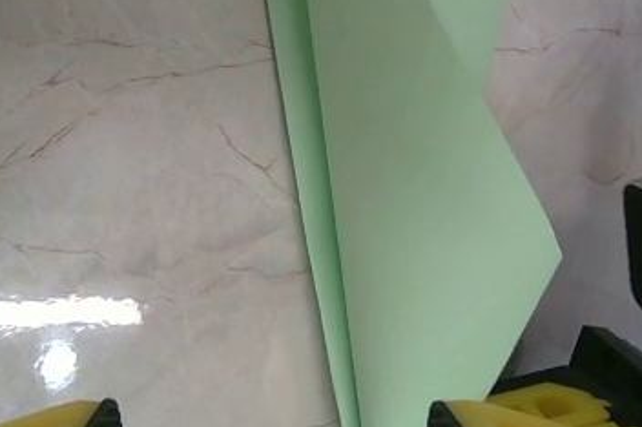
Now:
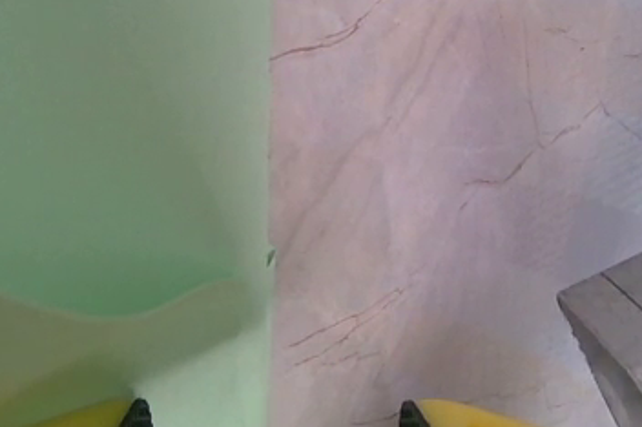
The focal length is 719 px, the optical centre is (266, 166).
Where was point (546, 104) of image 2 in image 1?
[641, 143]
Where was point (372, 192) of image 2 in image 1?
[531, 149]
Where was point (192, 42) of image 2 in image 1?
[476, 28]
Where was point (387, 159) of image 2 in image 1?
[543, 132]
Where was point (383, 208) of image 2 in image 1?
[534, 162]
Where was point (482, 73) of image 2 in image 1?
[605, 103]
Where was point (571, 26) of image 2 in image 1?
out of view
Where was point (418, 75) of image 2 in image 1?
[570, 89]
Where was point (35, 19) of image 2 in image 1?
out of view
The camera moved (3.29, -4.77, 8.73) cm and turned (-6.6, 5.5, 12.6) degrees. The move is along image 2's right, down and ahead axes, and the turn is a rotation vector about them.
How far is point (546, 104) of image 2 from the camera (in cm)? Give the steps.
Same point in image 1: (641, 143)
Lens distortion: small
Corrected for the turn = (641, 143) rotated by (6.6, -5.5, -12.6) degrees = (541, -9)
Shift in y = -9 - 104 = -113 px
Pixels from centre = -9 - 166 = -175 px
Depth = (focal length · move down - pixels from centre · move ahead) / shift = (719 · (-4.77) - (-175) · 8.73) / (-113) = (-3429.63 - (-1527.75)) / (-113) = -1901.88 / (-113) = 16.8 cm
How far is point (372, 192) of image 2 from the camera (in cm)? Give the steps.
Same point in image 1: (531, 149)
Lens distortion: small
Corrected for the turn = (531, 149) rotated by (6.6, -5.5, -12.6) degrees = (440, 19)
Shift in y = 19 - 192 = -173 px
Pixels from centre = 19 - 166 = -147 px
Depth = (focal length · move down - pixels from centre · move ahead) / shift = (719 · (-4.77) - (-147) · 8.73) / (-173) = (-3429.63 - (-1283.31)) / (-173) = -2146.32 / (-173) = 12.4 cm
